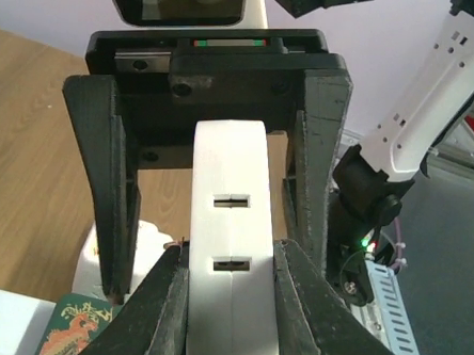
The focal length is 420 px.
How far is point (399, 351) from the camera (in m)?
0.477
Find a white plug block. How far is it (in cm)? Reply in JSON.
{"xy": [233, 317], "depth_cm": 7.8}
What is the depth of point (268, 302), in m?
0.080
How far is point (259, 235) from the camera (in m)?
0.086
